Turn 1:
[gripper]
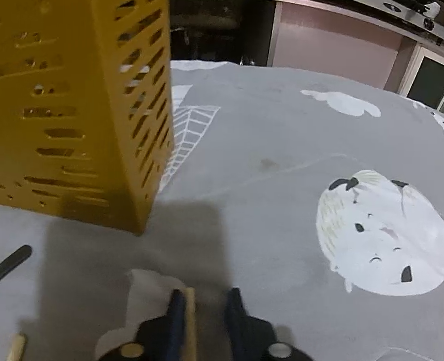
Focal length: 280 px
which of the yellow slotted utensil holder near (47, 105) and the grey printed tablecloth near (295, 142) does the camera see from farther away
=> The grey printed tablecloth.
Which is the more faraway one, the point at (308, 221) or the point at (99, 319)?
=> The point at (308, 221).
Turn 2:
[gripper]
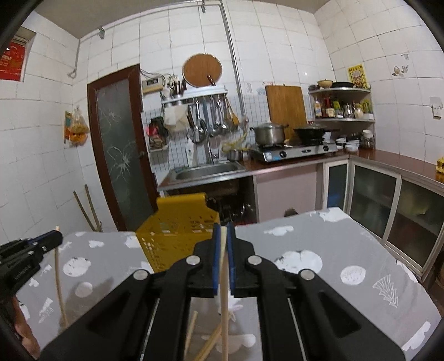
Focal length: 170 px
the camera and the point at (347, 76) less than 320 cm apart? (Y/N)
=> Y.
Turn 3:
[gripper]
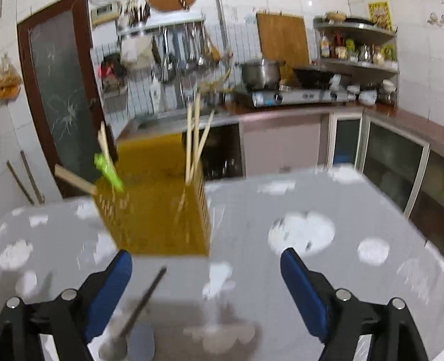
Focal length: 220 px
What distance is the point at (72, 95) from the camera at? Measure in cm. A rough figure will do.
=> 123 cm.
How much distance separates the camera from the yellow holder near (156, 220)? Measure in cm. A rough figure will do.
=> 27 cm.
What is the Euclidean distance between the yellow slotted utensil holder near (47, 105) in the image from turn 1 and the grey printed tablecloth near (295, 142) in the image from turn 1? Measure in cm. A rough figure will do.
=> 16 cm.
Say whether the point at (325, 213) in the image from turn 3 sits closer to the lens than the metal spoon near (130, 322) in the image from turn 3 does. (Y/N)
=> N.
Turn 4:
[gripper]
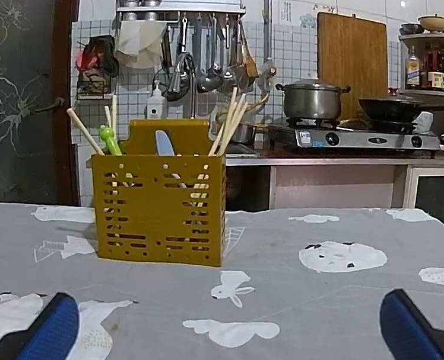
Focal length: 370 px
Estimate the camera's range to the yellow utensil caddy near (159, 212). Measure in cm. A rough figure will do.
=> 41 cm.
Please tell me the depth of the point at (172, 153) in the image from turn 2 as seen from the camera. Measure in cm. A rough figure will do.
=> 153 cm.
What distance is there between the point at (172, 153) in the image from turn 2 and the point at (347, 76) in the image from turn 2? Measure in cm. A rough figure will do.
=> 217 cm.
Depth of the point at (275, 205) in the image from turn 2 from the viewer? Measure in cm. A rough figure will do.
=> 121 cm.
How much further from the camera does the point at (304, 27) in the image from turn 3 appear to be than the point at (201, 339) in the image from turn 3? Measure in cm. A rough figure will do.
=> 117 cm.
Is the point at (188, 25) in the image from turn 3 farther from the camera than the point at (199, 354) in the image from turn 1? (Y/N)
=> Y.
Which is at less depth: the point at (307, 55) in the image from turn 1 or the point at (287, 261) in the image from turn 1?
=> The point at (287, 261) in the image from turn 1.
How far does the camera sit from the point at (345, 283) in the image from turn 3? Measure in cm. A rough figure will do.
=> 23 cm.
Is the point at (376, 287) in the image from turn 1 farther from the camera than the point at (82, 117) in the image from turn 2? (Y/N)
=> N.
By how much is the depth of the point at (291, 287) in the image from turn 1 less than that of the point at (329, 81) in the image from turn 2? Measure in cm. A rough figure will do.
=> 112 cm.
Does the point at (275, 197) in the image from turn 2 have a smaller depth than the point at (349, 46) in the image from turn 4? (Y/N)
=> Y.
